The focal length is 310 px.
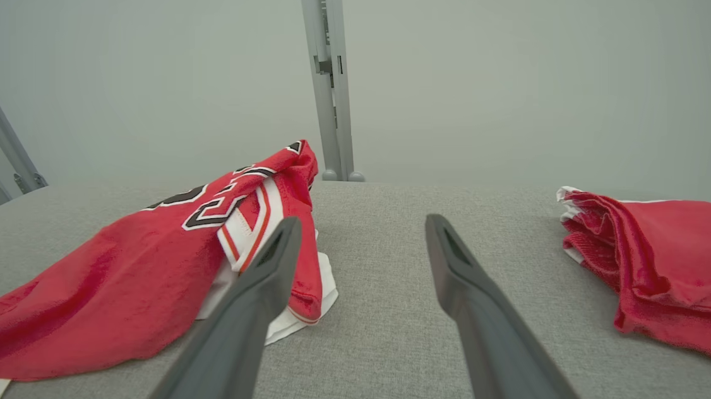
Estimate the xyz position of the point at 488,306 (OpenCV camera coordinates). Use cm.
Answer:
(3.1, 2.5, 7.3)

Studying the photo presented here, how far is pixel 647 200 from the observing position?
365 millimetres

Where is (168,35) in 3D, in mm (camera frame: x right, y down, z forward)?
(-419, -369, 680)

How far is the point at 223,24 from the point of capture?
64.9cm

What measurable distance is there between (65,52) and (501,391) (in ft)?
3.605

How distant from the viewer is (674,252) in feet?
0.685

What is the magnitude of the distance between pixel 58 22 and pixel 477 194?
1.017 metres

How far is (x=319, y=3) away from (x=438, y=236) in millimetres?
647

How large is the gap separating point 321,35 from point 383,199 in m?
0.422

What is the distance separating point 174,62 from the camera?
709 mm

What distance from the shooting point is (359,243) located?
310mm

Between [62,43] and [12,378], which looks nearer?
[12,378]

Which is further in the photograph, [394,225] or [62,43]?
[62,43]

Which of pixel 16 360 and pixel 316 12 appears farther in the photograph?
pixel 316 12

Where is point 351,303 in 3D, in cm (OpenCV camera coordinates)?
(-0.3, 8.3, 24.6)

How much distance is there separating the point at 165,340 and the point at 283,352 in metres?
0.085

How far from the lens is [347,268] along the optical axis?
11.00 inches

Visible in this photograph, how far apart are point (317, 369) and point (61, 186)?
593 millimetres

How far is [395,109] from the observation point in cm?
66.2

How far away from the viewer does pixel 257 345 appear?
72 millimetres

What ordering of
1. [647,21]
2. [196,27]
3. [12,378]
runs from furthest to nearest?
[196,27] → [647,21] → [12,378]

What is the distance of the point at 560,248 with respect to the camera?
29.2 centimetres

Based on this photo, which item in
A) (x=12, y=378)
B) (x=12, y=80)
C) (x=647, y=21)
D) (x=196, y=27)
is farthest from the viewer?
(x=12, y=80)
